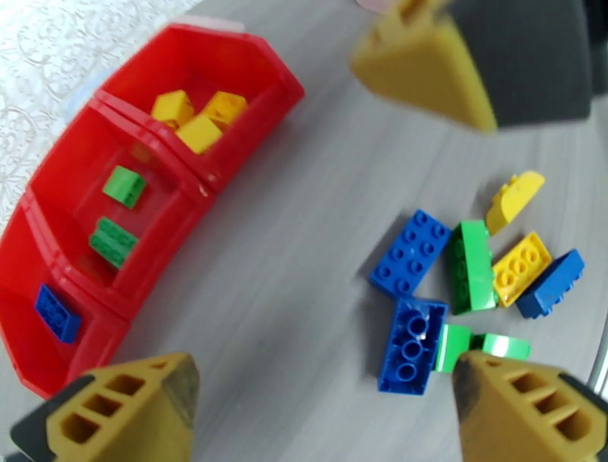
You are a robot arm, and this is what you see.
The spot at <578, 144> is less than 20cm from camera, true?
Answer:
Nope
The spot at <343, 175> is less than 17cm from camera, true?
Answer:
Nope
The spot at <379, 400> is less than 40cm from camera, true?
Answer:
Yep
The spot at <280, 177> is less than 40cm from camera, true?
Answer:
Yep
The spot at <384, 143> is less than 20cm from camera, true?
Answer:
Nope
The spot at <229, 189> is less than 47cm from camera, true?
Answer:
Yep
